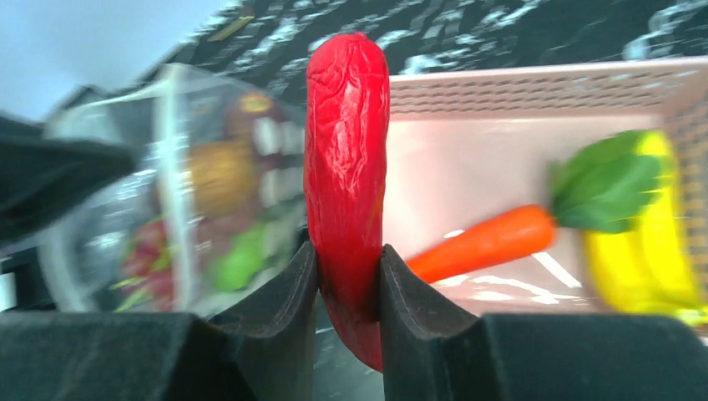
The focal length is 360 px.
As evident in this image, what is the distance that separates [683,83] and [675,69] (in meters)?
0.020

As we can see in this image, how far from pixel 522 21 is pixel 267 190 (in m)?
0.334

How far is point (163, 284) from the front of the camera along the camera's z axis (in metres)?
0.266

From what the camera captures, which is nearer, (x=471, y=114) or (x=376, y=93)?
(x=376, y=93)

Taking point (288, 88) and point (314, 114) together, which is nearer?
point (314, 114)

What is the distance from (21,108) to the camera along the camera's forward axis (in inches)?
20.37

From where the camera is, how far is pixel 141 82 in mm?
528

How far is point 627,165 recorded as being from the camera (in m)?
0.297

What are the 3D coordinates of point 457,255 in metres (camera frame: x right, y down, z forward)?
(0.094, 0.047, 0.332)

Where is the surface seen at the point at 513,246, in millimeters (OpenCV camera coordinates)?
(140, 38, 318)

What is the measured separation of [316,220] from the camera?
0.123 m

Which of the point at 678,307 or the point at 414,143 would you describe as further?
the point at 414,143

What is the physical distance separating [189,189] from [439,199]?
24.6 cm

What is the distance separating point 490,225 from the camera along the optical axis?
32.6 cm

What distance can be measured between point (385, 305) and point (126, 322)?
0.081m

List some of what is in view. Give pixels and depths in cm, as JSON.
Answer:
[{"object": "carrot", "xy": [486, 242], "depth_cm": 32.3}, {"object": "red chili", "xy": [346, 159], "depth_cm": 11.2}]

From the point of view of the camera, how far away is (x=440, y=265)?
0.338 metres

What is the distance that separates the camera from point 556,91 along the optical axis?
1.027ft
